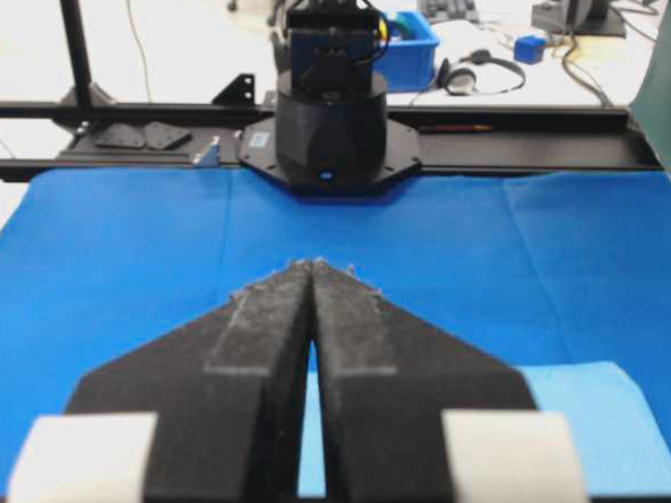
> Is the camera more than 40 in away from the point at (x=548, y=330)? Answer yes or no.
no
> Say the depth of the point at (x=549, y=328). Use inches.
about 20.3 in
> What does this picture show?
A dark gripper with two fingers reaches over a table covered in blue cloth with a light blue cloth on it, facing a black robot base with a headset and a blue bin behind it.
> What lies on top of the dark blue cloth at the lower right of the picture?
A light blue cloth
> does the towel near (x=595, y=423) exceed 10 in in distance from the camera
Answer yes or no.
yes
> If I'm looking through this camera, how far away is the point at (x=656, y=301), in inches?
about 21.4 in
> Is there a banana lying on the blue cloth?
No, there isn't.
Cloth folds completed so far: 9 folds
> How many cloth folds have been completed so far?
So far, 9 folds have been completed.
